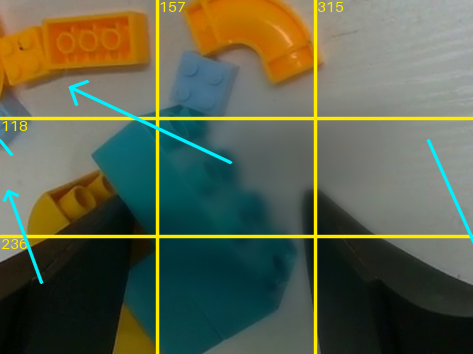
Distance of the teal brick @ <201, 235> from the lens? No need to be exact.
About 0.13 m.

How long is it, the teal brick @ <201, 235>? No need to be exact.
About 0.06 m.

